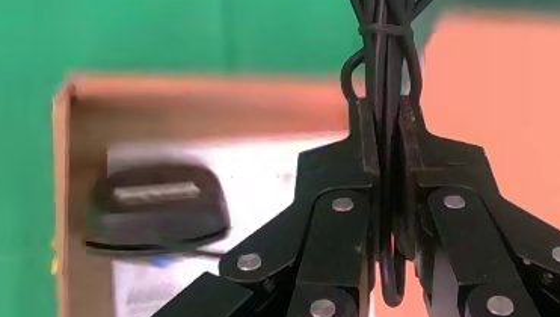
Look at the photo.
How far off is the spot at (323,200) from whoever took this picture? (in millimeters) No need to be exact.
118 millimetres.

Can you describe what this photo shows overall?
A black mechanical gripper with silver rivets and dark cables running down its middle reaches into the view. Behind it, out of focus, a rounded dark object with a pale label sits in an open box with something whitish under it. The background is green, with an orange-pink area on the right.

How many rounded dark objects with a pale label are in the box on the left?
There is one.

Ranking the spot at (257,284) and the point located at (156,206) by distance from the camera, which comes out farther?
The point located at (156,206).

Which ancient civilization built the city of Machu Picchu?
The Inca built Machu Picchu.

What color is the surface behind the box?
The surface behind the box is green.

